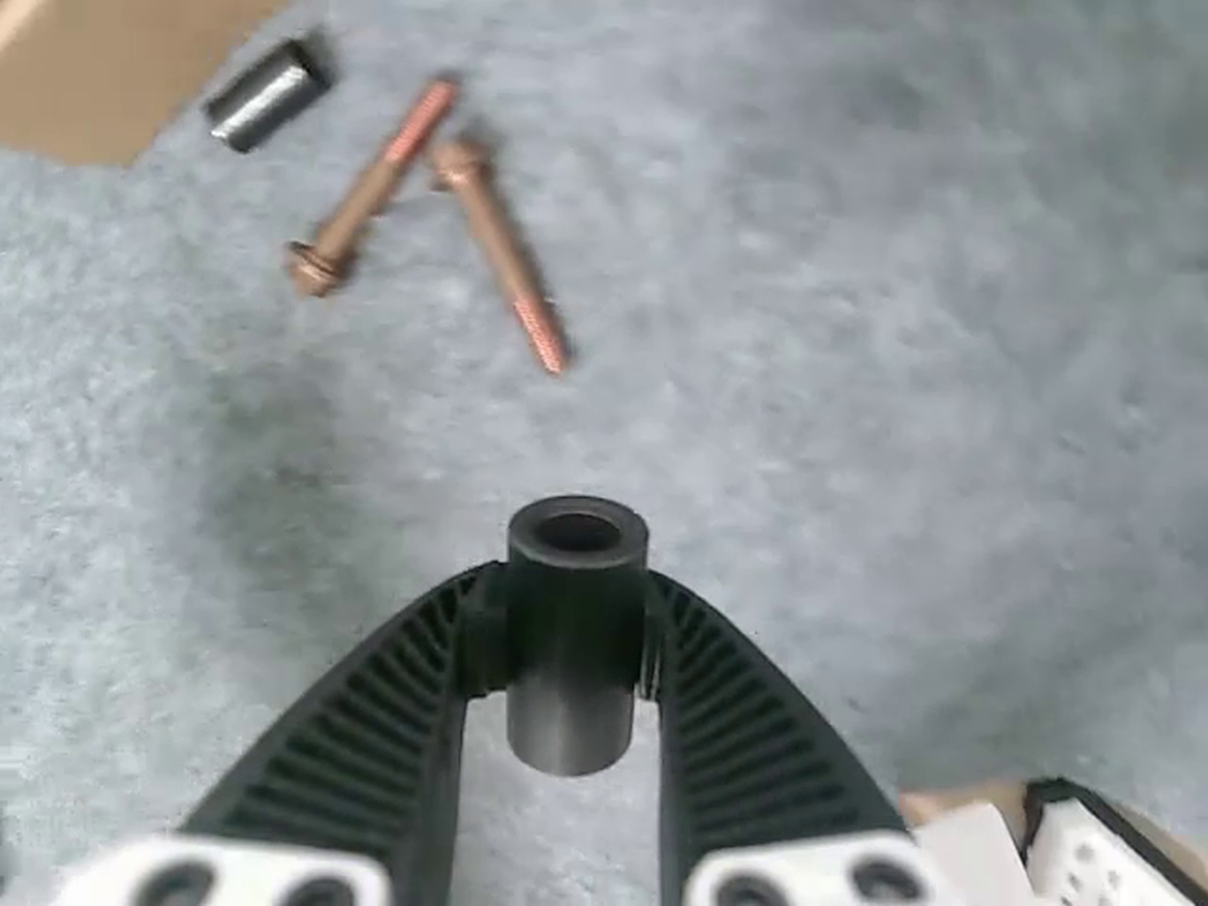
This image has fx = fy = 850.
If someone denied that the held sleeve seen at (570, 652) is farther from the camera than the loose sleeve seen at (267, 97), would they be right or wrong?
Right.
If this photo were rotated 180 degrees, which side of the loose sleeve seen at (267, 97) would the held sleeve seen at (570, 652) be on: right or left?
Left.
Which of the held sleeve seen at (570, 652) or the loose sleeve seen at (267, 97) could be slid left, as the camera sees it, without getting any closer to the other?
The loose sleeve.
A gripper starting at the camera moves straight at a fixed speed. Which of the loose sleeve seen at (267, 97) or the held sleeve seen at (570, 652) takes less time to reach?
The held sleeve.
